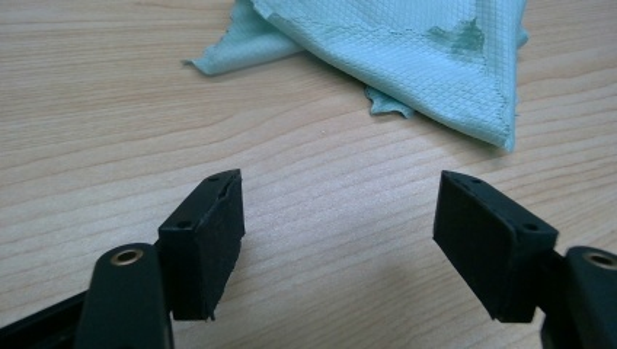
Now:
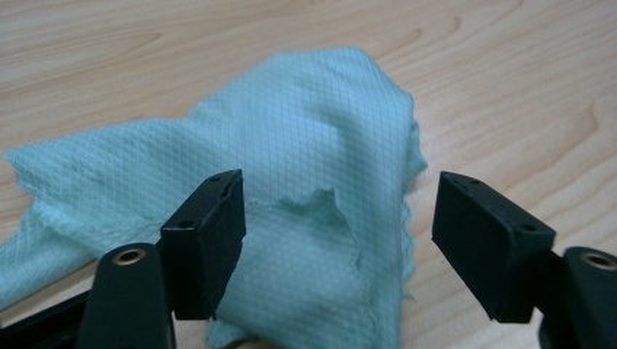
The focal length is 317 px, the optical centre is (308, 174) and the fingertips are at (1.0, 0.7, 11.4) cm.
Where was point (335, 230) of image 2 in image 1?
[472, 48]
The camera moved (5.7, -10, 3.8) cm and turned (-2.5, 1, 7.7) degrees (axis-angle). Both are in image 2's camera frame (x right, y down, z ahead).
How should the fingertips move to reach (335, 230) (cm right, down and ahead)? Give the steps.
Same point in image 1: (472, 48)
Lens distortion: small
With the camera's turn undone = (472, 48) rotated by (2.5, -1, -7.7) degrees = (449, 12)
Parallax in y = 12 - 230 = -218 px
Pixels from centre = 12 - 174 = -162 px
Depth = (focal length * move down - pixels from centre * move ahead) / parallax = (317 * (-10) - (-162) * 3.8) / (-218) = (-3170 - (-615.6)) / (-218) = -2554.4 / (-218) = 11.7 cm
Right of the camera = (x - centre x) * depth / focal length = (335 - 308) * 11.7 / 317 = 1.0 cm
Down from the camera = (y - centre y) * depth / focal length = (230 - 174) * 11.7 / 317 = 2.1 cm
Offset = (right, down, depth) - fingertips = (1.0, 2.1, 11.7) - (1.0, 0.7, 11.4) = (0.0, 1.4, 0.3) cm
Between the fingers? maybe
